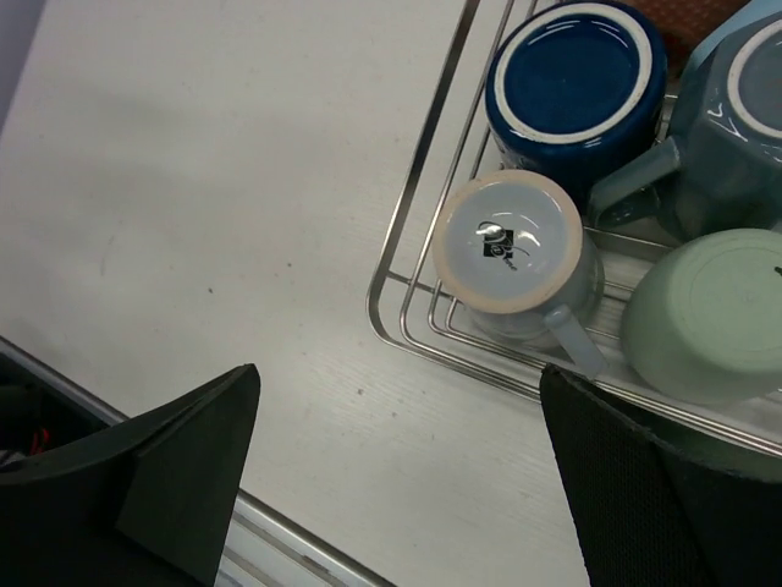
Operator: In the camera image, does the green cup near (x=701, y=321) fail to be on the gripper's right?
Robot: no
Operator: Is it wrong to say the dark blue cup near (x=577, y=78) isn't to the right of the green cup near (x=701, y=321)?
Robot: no
Operator: To push the grey-blue mug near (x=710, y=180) off the farther of the photo's left and right edges, which side of it do I poke, right or left?
Robot: right
Operator: If a laser dot intended for the dark blue cup near (x=577, y=78) fell on the grey-blue mug, would the dot be off to the right or left of where it should be?
Robot: right
Operator: Working up from the photo's lower edge, would the grey-blue mug be met sooner than the dark blue cup near (x=577, y=78)?
Robot: yes
